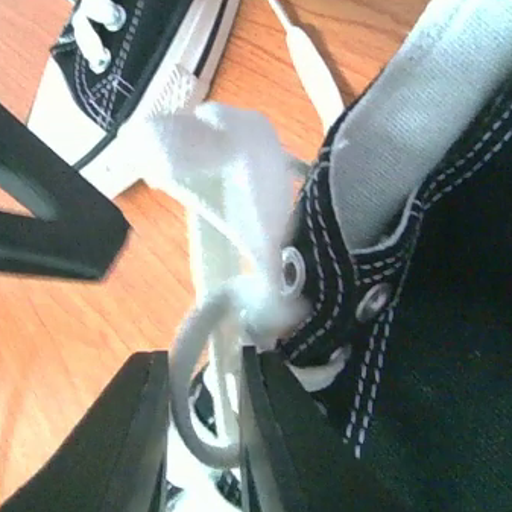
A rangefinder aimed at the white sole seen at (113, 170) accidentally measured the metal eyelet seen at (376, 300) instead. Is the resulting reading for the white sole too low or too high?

Too low

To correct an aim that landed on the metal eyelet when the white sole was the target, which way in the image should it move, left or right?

Left

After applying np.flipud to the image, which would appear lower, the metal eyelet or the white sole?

The white sole

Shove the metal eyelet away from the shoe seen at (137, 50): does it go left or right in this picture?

Right

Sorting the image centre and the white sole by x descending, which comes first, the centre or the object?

The centre

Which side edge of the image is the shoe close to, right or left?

Left

